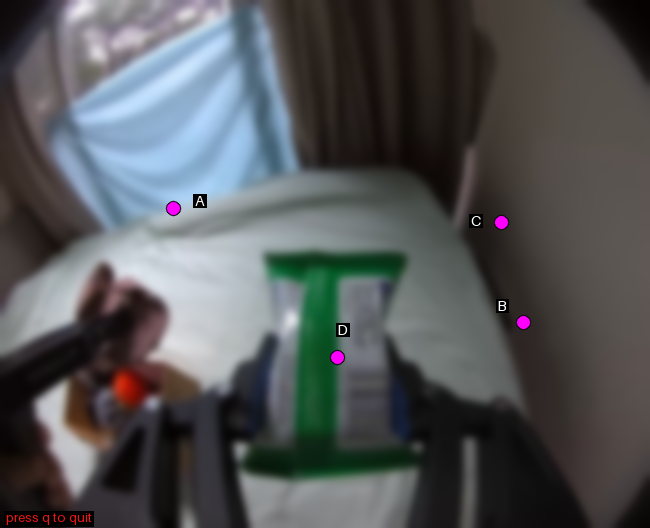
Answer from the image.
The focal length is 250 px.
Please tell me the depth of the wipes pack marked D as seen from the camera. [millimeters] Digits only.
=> 90
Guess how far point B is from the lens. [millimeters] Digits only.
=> 454
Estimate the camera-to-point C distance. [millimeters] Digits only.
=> 517
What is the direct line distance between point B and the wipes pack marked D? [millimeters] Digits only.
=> 601
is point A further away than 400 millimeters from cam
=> Yes
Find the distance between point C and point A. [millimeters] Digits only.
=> 943
